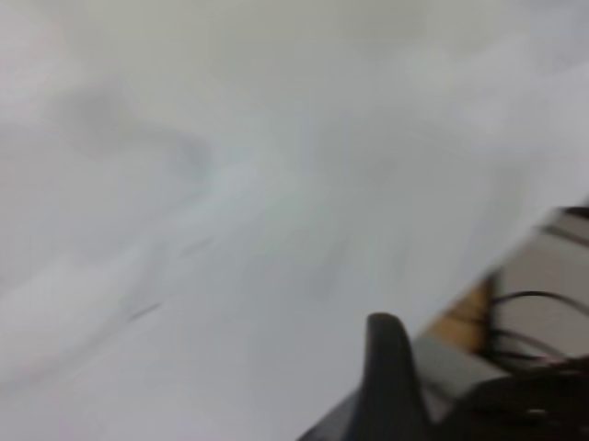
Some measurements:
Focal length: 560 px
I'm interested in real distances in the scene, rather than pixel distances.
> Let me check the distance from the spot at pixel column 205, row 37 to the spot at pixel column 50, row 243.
Approx. 0.086 m
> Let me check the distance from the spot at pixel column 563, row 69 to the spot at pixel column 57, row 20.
Approx. 0.342 m
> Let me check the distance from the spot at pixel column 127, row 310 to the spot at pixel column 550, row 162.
Approx. 0.343 m
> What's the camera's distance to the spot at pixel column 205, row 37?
Approx. 0.196 m
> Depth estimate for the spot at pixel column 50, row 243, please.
Approx. 0.183 m
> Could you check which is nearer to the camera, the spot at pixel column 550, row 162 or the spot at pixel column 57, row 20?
The spot at pixel column 57, row 20
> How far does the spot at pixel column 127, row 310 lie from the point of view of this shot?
Approx. 0.211 m
